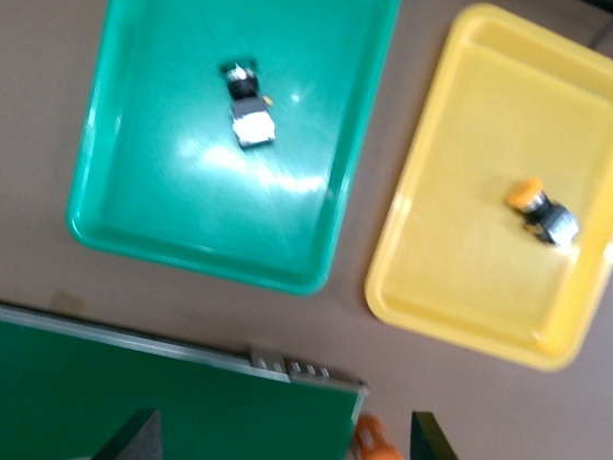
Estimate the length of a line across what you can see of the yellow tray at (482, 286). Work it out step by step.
Actual size ≈ 33.5 cm
Edge pixels: (467, 348), (571, 42)
Size in pixels = √((571 - 467)² + (348 - 42)²) = 323 px
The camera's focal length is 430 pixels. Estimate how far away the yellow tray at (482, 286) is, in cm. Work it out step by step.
Depth = focal length × actual size / size in pixels = 430 × 33.5 / 323 = 44.6 cm
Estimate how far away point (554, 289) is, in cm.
50.0
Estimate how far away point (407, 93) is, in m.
0.443
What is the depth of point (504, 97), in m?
0.460
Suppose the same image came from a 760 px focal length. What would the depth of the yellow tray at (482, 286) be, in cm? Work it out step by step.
Depth = focal length × actual size / size in pixels = 760 × 33.5 / 323 = 78.8 cm
